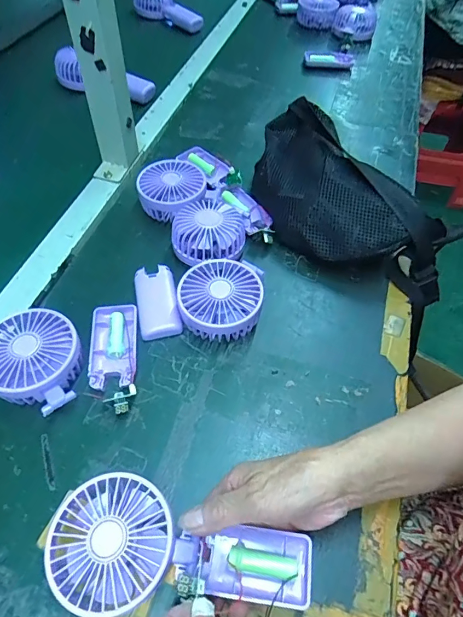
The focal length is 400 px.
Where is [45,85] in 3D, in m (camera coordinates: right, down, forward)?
(-0.343, -0.413, 0.747)

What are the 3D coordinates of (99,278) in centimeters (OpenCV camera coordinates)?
(-15.6, -3.6, 47.9)

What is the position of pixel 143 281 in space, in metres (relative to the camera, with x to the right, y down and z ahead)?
(-0.099, -0.030, 0.453)

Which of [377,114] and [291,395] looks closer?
[291,395]

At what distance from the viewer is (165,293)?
1.456 ft

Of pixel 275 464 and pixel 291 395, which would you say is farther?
pixel 291 395

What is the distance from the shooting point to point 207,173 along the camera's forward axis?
0.593 m

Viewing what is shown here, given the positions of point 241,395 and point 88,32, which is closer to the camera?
point 241,395

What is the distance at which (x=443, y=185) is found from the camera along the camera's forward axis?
1.643 metres

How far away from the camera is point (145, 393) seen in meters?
0.390

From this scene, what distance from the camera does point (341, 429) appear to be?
1.223 feet

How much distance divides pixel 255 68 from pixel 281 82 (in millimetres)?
59

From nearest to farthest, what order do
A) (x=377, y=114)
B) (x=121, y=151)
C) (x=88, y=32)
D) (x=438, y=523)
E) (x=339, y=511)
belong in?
(x=339, y=511)
(x=438, y=523)
(x=88, y=32)
(x=121, y=151)
(x=377, y=114)

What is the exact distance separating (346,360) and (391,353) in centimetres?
4.8

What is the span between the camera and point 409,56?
33.33 inches

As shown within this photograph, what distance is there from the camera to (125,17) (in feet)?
3.141

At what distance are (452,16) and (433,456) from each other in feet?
4.798

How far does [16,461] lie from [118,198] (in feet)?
1.178

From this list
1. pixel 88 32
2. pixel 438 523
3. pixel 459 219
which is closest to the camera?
pixel 438 523

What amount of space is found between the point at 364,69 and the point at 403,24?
261 mm

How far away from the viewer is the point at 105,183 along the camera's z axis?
565 millimetres

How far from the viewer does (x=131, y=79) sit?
0.698 m

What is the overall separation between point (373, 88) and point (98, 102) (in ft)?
1.750
